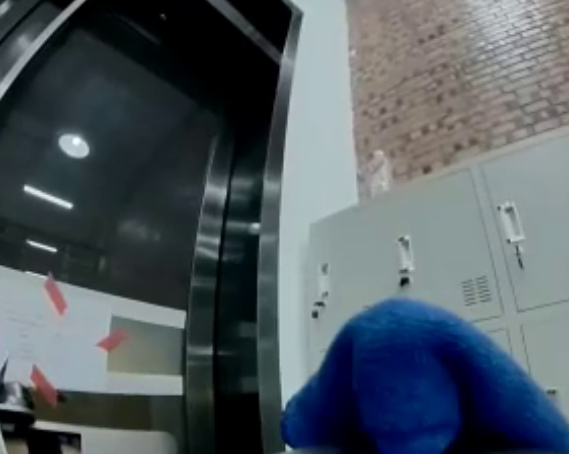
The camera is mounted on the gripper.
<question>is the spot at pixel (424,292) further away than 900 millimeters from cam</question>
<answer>No</answer>
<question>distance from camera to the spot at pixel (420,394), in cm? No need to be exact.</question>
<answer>It's roughly 7 centimeters from the lens.</answer>
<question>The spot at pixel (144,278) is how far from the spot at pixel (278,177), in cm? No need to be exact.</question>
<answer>~52 centimeters</answer>
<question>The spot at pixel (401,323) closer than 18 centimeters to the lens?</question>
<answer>Yes</answer>
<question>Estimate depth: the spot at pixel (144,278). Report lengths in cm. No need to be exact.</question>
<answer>Approximately 89 centimeters.</answer>
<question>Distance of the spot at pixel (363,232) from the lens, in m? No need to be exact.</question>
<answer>0.89 meters or so.</answer>
